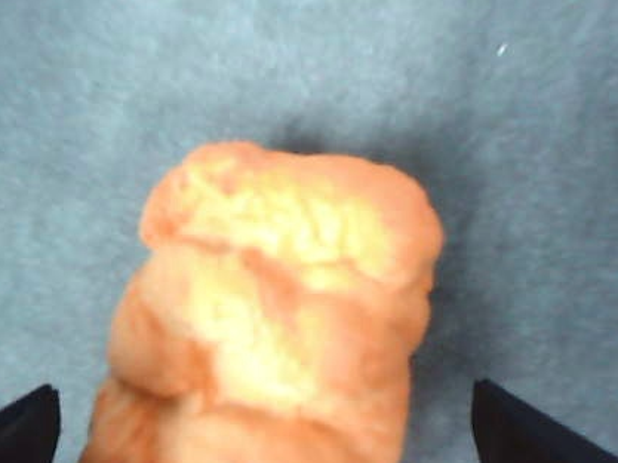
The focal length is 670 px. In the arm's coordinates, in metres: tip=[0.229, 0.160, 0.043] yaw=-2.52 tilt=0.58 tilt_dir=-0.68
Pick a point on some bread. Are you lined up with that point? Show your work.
Bread: pixel (242, 454)
Spot straight below the gripper: (270, 404)
Offset right in the image ≈ -0.002 m
Offset up in the image ≈ -0.006 m
Image right, in the arm's axes = (cos(yaw), sin(yaw)) = (cos(-2.52), sin(-2.52)) = (-0.813, -0.582)
Image up, in the arm's axes = (-sin(yaw), cos(yaw)) = (0.582, -0.813)
Move = offset right × image right + offset up × image up = -0.002 × (-0.813, -0.582) + (-0.006) × (0.582, -0.813) = (-0.002, 0.006) m
Target = tip + move = (0.229, 0.160) + (-0.002, 0.006) = (0.227, 0.166) m
Distance to move = √((-0.002)² + 0.006²) = 0.006 m
Lined up (within 0.02 m)? 0.006 < 0.02, so yes
